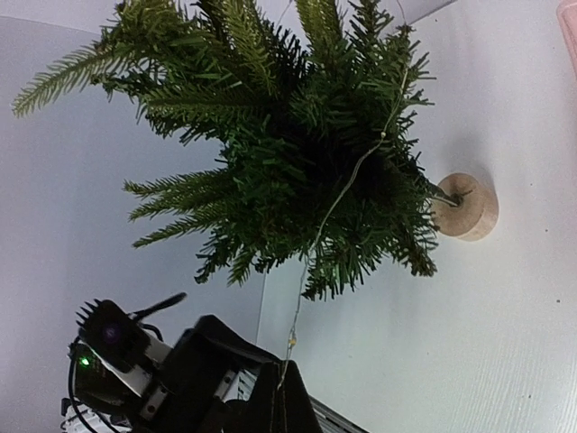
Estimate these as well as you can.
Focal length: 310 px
Has the surface at (420, 306) got more than 0.63 m of space between it and the camera?
(A) Yes (B) No
-> (B) No
At what distance from the camera does the surface at (64, 298) appear?
(A) 0.322 m (B) 0.531 m
-> (B) 0.531 m
If I'm looking through this camera, how far away is the surface at (445, 33)?
(A) 0.395 m (B) 0.180 m (C) 0.866 m
-> (A) 0.395 m
Distance, the surface at (445, 33) to the surface at (64, 298)?
(A) 0.876 m (B) 1.420 m
-> (A) 0.876 m
Is the surface at (434, 302) or is the surface at (316, 325) the farther one from the camera?
(A) the surface at (316, 325) (B) the surface at (434, 302)
-> (A) the surface at (316, 325)
For this image, determine the depth of the surface at (41, 168).
(A) 0.247 m (B) 0.519 m
-> (B) 0.519 m
